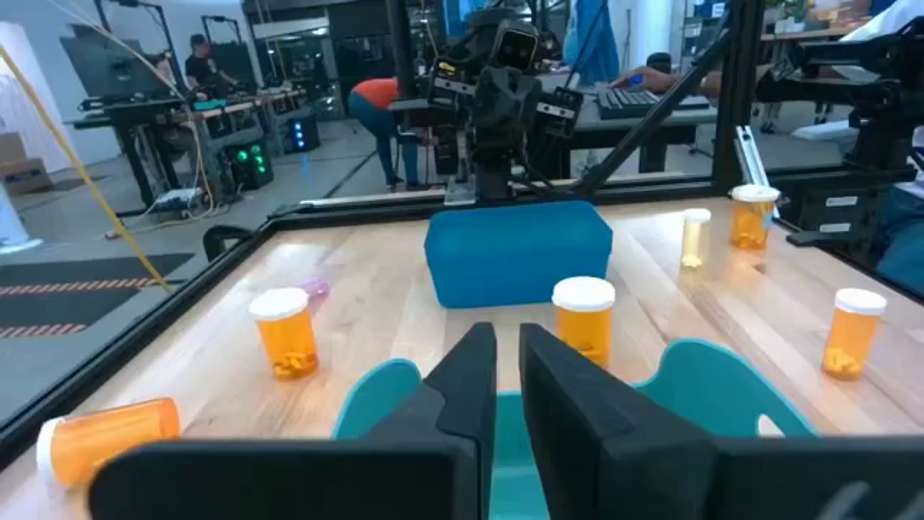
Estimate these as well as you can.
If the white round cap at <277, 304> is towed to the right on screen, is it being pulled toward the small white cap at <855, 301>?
yes
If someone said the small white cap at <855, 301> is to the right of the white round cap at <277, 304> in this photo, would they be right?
yes
